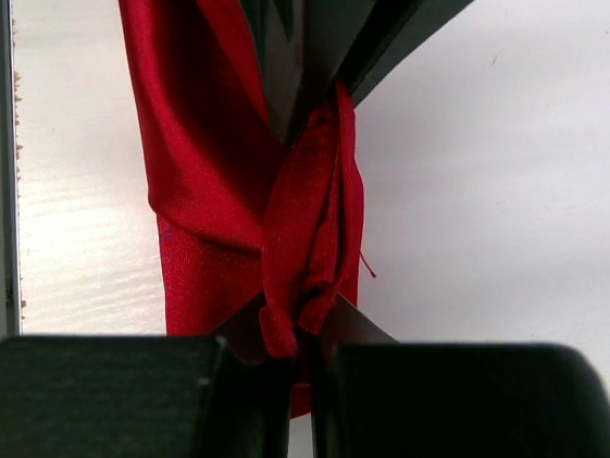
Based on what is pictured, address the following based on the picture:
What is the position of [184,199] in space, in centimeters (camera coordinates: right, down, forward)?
(-4.4, -1.1, 15.5)

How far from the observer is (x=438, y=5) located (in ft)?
0.230

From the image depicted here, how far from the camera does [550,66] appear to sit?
0.708 feet

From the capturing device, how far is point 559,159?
20.0 centimetres

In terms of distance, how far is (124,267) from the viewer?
0.511ft

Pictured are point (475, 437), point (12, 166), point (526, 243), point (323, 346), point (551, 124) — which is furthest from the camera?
point (551, 124)

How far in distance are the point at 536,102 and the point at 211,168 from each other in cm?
16.3

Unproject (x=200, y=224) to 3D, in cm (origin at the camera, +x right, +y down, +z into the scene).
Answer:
(-3.8, -0.2, 15.4)

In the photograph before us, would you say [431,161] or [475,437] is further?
[431,161]

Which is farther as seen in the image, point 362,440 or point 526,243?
point 526,243

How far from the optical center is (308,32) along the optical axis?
0.068 m

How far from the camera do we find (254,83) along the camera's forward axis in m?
0.172

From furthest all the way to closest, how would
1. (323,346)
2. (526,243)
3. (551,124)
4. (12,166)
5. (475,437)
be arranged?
1. (551,124)
2. (526,243)
3. (12,166)
4. (323,346)
5. (475,437)

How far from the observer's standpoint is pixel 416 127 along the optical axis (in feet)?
0.631

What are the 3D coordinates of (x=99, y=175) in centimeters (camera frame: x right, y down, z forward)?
(-8.0, -2.1, 16.4)

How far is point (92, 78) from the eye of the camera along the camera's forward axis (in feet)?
0.572

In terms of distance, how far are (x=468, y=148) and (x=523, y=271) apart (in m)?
0.059

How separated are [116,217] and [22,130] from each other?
5.2cm

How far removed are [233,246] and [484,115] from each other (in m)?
0.135

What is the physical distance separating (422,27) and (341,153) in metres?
0.034

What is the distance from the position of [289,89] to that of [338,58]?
14 millimetres

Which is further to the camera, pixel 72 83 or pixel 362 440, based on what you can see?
pixel 72 83

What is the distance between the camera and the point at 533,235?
0.610ft
